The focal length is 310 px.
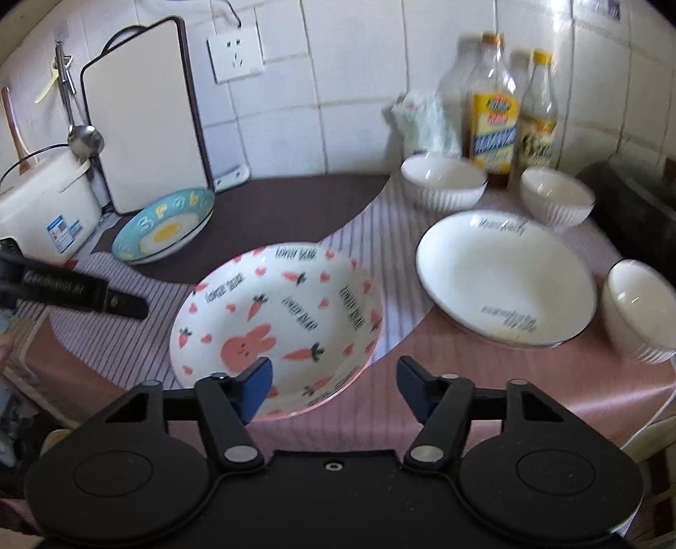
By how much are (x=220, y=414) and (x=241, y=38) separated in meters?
0.550

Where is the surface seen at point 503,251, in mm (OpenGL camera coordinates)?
(207, 51, -340)

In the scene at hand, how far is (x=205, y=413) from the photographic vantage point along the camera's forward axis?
2.83 inches

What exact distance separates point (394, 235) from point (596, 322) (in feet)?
0.910

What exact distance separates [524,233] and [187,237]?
1.511 feet

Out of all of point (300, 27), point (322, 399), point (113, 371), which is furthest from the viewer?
point (300, 27)

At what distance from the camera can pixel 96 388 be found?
0.286 m

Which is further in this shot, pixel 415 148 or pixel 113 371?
pixel 415 148

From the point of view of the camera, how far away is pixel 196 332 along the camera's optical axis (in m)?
0.301

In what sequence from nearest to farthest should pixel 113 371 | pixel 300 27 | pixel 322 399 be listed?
1. pixel 322 399
2. pixel 113 371
3. pixel 300 27

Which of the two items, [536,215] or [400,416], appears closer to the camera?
[400,416]

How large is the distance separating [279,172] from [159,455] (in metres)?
0.583

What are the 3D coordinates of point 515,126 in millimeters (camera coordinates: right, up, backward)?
(283, 259, -376)

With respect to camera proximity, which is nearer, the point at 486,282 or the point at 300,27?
the point at 486,282

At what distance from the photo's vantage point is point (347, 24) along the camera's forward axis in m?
0.350

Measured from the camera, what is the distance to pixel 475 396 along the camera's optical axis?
0.274 ft

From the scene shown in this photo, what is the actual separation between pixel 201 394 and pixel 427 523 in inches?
2.70

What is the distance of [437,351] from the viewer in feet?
0.908

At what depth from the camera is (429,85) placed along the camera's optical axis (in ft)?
1.351

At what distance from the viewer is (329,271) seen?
0.335 m

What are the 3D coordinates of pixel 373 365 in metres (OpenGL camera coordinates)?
(0.036, -0.065, -0.276)

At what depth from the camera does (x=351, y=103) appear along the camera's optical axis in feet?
1.491

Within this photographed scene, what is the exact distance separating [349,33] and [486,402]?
51.7cm
